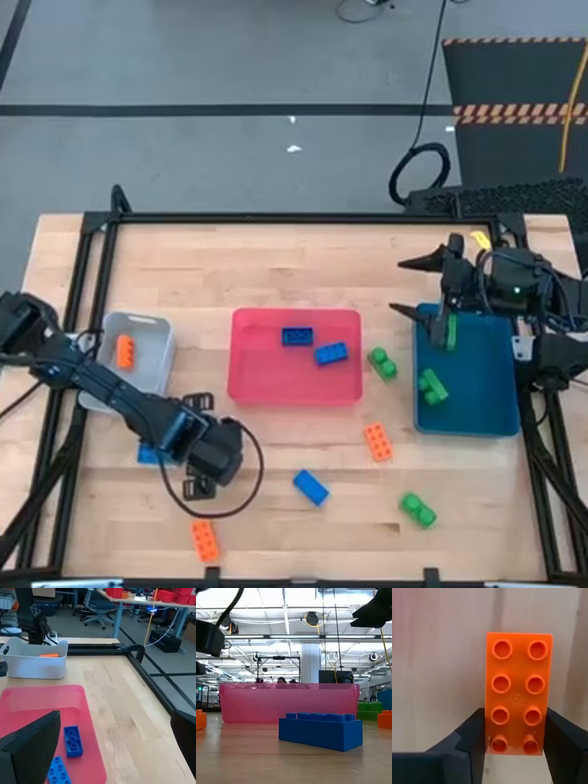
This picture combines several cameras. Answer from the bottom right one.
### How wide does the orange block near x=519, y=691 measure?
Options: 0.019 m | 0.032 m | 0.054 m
0.032 m

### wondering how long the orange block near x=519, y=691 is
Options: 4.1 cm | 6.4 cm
6.4 cm

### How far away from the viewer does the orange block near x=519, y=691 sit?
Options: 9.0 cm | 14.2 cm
9.0 cm

